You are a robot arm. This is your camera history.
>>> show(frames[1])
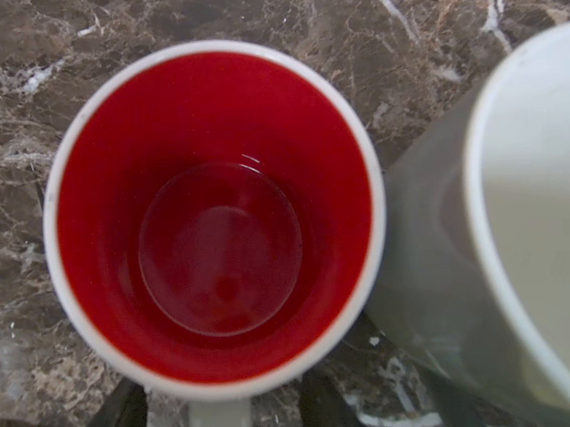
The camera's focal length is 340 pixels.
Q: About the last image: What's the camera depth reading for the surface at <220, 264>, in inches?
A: 5.3 inches.
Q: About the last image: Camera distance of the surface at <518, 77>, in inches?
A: 3.1 inches.
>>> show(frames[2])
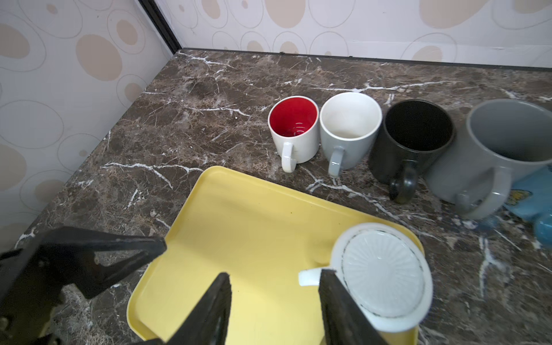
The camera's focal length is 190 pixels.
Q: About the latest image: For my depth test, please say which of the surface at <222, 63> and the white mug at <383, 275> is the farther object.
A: The surface at <222, 63>.
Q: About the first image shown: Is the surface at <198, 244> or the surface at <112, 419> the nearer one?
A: The surface at <112, 419>.
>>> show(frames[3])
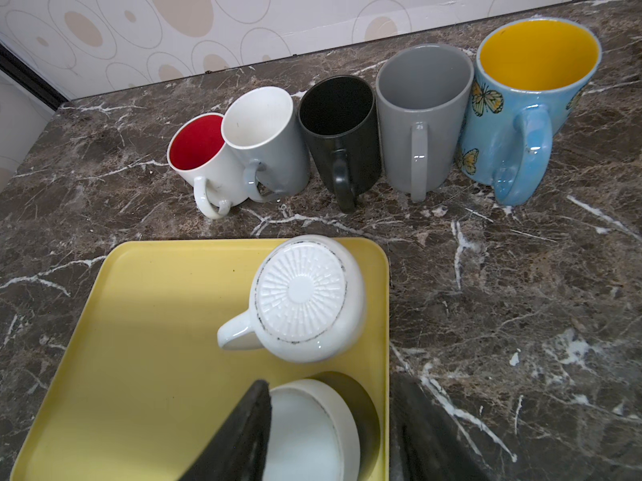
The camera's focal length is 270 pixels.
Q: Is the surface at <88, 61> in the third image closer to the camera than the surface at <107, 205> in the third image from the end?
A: No.
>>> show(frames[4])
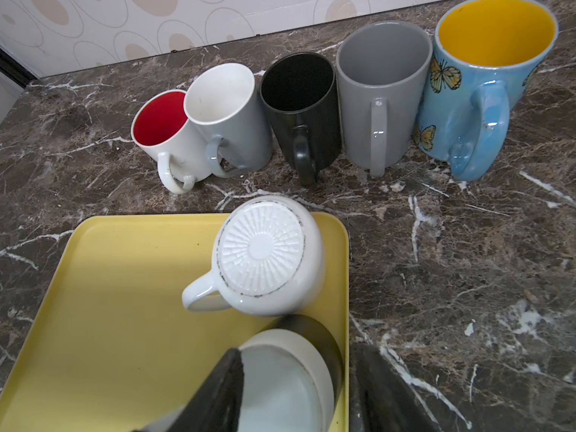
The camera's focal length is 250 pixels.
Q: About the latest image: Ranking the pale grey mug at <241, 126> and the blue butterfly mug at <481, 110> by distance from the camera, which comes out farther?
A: The pale grey mug.
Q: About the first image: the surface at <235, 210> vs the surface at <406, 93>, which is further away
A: The surface at <406, 93>.
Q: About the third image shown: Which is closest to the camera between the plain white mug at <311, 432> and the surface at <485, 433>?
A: The plain white mug at <311, 432>.
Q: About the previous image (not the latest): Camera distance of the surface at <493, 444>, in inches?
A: 8.1 inches.
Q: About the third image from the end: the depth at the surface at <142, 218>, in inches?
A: 15.1 inches.
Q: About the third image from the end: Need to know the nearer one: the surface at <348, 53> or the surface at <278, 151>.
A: The surface at <278, 151>.
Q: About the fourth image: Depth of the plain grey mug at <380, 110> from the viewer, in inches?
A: 8.1 inches.
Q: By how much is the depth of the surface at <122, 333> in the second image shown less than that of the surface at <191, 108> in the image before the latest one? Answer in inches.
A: 8.1 inches.
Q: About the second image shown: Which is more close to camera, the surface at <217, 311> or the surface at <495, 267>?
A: The surface at <217, 311>.
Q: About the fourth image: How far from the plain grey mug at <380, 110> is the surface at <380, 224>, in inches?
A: 4.5 inches.
